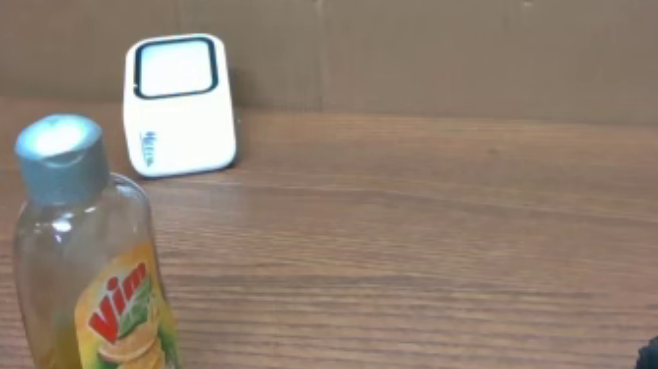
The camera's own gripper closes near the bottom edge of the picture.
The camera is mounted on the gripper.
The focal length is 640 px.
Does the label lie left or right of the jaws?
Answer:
Left
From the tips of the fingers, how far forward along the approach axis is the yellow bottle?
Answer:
0.125 m
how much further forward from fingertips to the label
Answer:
0.130 m
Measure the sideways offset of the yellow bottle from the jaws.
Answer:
Left 0.093 m
